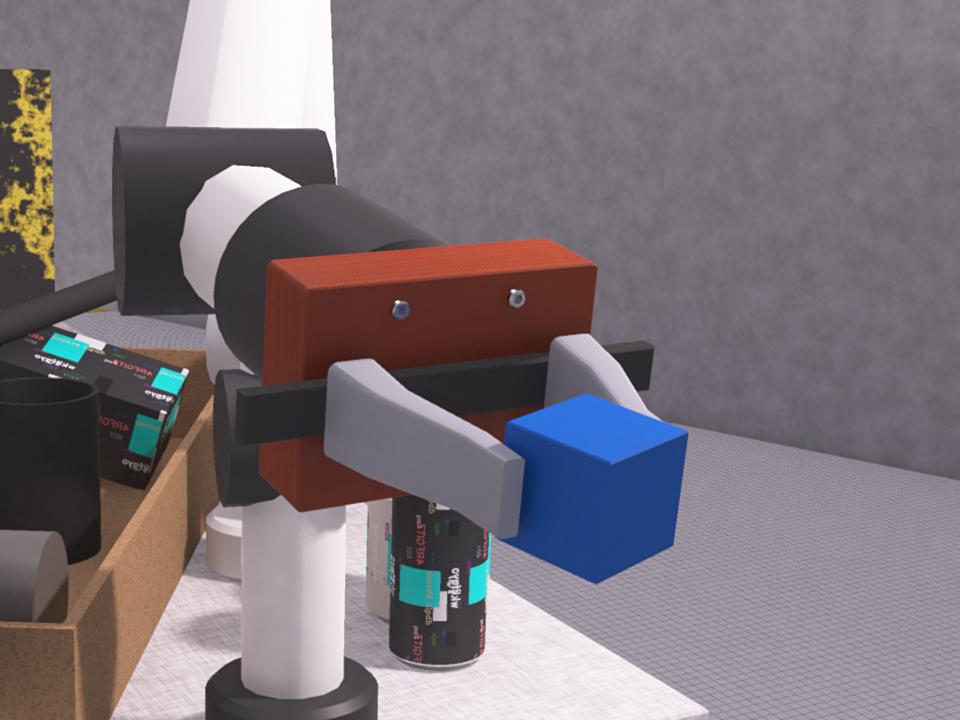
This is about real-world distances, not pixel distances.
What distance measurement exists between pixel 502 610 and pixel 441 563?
0.122 m

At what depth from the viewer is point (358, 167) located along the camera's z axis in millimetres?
4869

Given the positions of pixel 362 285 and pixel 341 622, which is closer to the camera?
pixel 362 285

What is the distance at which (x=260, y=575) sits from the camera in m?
0.766

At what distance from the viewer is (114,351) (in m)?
1.219

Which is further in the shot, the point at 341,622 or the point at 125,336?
the point at 125,336

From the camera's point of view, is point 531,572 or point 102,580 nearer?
point 102,580

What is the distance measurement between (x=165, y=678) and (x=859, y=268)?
3.305m

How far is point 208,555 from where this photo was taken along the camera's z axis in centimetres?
103.9

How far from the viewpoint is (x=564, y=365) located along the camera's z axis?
433 mm

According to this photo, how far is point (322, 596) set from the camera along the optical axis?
0.770 meters

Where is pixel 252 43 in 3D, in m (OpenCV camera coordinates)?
(-0.082, -0.115, 0.605)

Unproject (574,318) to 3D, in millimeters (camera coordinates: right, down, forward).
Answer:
(25, -11, 447)

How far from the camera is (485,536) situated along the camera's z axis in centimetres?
89.9

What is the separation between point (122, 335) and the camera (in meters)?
5.220

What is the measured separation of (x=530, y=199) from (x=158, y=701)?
3.733 metres

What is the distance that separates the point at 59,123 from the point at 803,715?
384.1cm
